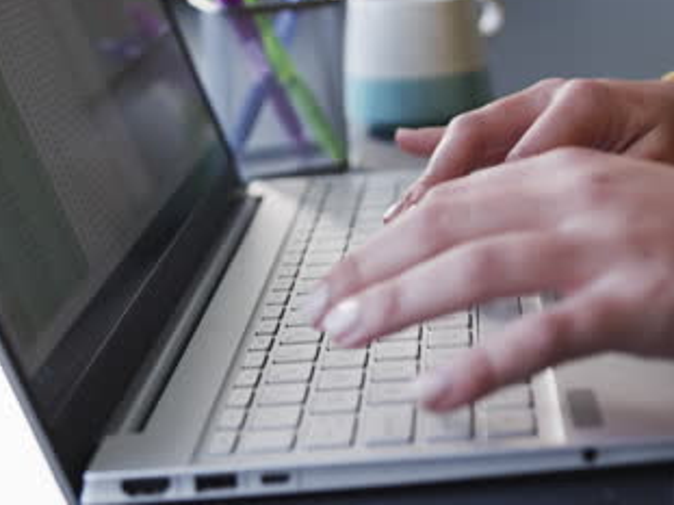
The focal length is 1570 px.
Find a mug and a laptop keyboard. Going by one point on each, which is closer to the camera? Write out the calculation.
Mug: pixel (417, 53), depth ≈ 88.2 cm
Laptop keyboard: pixel (352, 380), depth ≈ 60.0 cm
Comparison: 60.0 < 88.2
Closer to the camera: laptop keyboard
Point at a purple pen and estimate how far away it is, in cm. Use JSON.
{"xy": [258, 63], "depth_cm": 83.9}
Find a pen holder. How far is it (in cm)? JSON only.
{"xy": [263, 89], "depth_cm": 84.4}
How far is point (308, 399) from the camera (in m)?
0.591
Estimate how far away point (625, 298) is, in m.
0.543
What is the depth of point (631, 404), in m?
0.574
